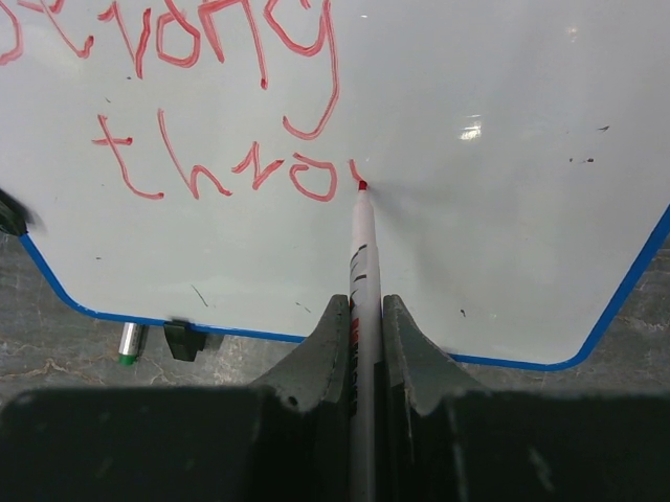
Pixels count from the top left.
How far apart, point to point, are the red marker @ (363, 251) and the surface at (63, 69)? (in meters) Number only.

0.13

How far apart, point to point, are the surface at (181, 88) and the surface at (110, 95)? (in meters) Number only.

0.03

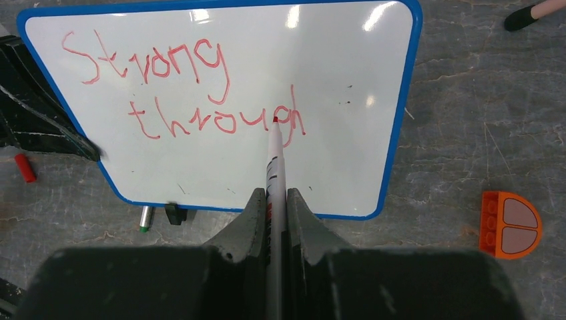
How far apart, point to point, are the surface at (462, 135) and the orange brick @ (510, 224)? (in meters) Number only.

0.10

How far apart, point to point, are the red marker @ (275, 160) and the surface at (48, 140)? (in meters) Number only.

0.27

